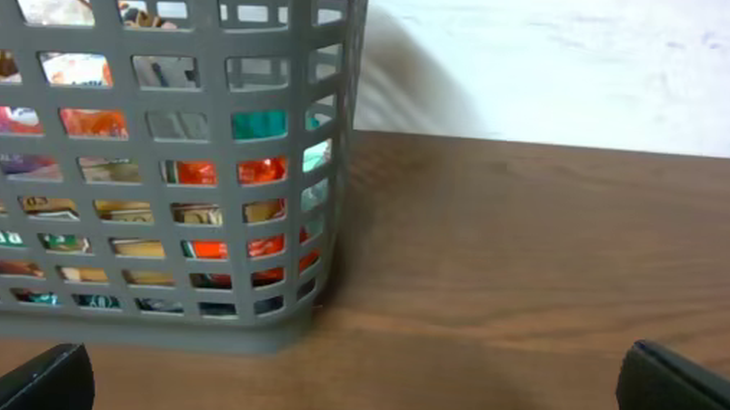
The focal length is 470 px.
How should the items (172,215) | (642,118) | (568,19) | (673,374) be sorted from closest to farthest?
(673,374) → (172,215) → (568,19) → (642,118)

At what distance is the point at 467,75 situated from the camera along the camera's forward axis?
0.574 meters

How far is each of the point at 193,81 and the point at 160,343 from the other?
19.1 centimetres

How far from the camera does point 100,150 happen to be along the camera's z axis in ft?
0.639

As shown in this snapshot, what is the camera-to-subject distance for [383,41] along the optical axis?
1.856 ft

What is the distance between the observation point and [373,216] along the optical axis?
44.2cm

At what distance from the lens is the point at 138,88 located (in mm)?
178

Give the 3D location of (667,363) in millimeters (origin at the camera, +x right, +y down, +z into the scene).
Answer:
(51, 27, 78)

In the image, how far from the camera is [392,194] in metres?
0.478

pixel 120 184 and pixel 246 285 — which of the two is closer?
pixel 120 184

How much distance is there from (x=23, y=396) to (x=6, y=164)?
0.178m

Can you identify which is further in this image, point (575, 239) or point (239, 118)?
point (575, 239)

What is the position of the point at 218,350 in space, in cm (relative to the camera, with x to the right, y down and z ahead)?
(-9.5, 9.4, 29.8)

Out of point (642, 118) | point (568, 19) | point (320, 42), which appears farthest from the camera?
point (642, 118)

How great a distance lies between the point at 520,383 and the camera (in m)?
0.284

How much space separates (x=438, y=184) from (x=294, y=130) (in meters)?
0.318

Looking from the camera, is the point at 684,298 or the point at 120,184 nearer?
the point at 120,184

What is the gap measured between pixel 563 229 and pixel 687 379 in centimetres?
38.2

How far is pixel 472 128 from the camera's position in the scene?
60.8cm

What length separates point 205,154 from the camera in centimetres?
19.5

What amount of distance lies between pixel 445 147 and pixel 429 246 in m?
0.211

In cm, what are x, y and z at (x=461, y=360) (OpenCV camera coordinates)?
(6.2, 10.0, 29.9)

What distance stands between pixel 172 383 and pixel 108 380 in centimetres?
3.9
